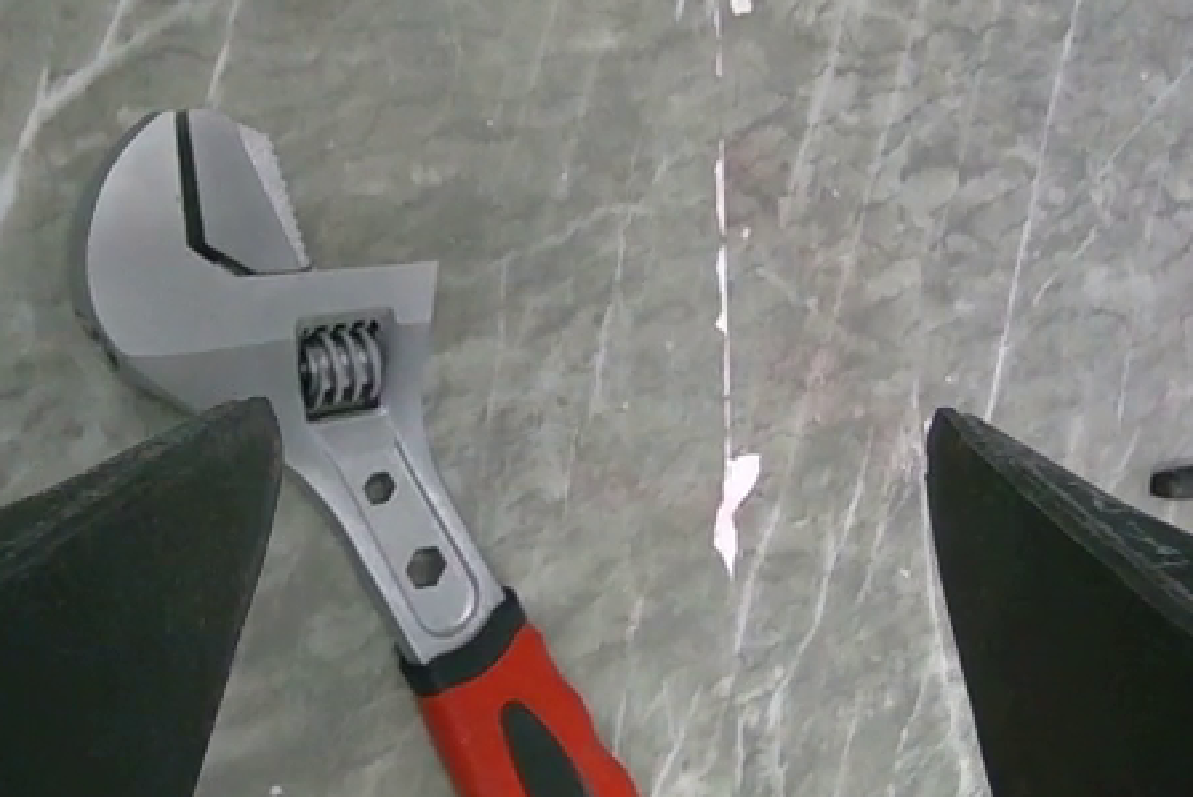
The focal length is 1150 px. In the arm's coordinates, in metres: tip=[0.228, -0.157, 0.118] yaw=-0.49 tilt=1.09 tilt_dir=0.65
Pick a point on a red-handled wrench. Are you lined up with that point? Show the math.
Red-handled wrench: pixel (227, 326)
Going straight down, the gripper lands at: (304, 398)
Offset right in the picture ≈ -0.016 m
Offset up in the picture ≈ 0.013 m
Picture right, in the arm's axes = (cos(yaw), sin(yaw)) = (cos(-0.49), sin(-0.49)) = (0.882, -0.471)
Picture up, in the arm's axes = (-sin(yaw), cos(yaw)) = (0.471, 0.882)
Move = offset right * picture right + offset up * picture up = -0.016 * (0.882, -0.471) + 0.013 * (0.471, 0.882) = (-0.008, 0.019) m
Target = tip + move = (0.228, -0.157) + (-0.008, 0.019) = (0.220, -0.138) m
Length of the move = sqrt((-0.008)^2 + 0.019^2) = 0.021 m
Lined up (within 0.02 m)? 0.021 >= 0.02, so no
